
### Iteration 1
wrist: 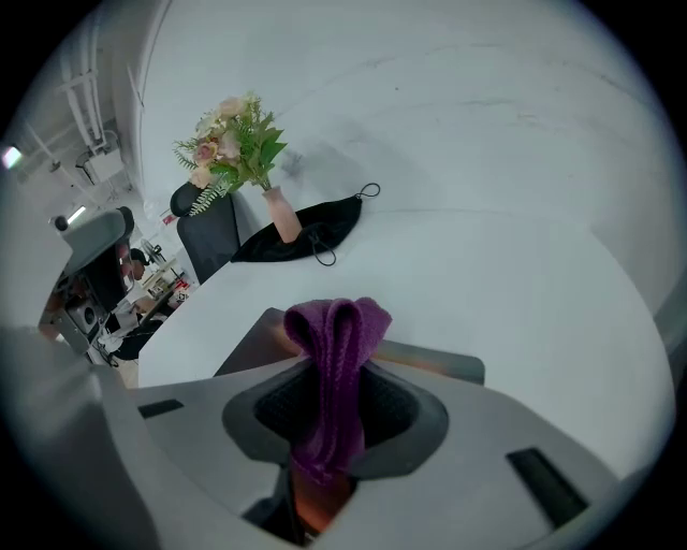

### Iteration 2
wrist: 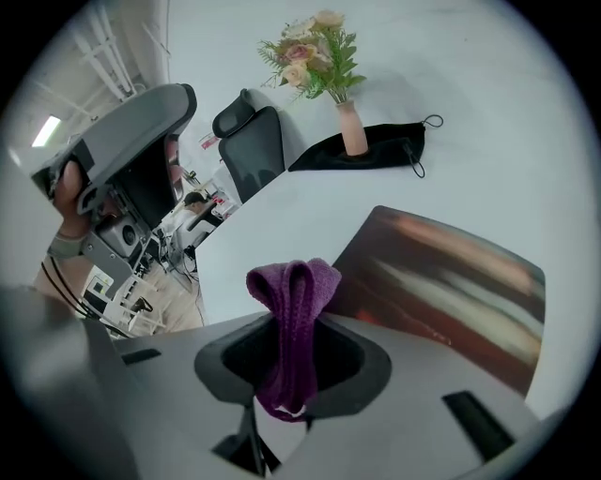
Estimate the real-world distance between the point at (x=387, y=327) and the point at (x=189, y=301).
2.275 metres

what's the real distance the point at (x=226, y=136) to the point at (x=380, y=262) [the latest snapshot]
0.993 metres

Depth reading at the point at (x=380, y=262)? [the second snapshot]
0.133 metres

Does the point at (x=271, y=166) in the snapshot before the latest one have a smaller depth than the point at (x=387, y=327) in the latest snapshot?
no

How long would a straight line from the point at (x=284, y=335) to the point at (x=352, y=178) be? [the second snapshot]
0.279 metres

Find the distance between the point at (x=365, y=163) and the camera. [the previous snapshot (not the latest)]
0.313 metres

